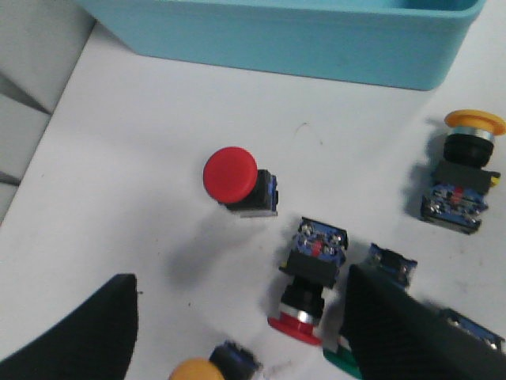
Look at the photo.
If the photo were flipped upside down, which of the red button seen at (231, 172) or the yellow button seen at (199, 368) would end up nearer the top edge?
The yellow button
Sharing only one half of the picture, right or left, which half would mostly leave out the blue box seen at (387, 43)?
Left
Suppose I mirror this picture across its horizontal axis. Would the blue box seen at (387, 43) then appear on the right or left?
Right
